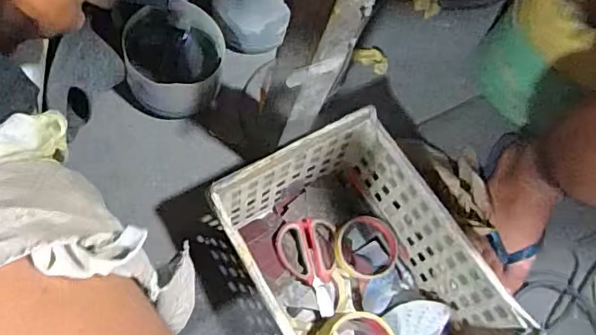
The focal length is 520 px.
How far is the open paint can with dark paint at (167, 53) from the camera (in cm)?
78.6
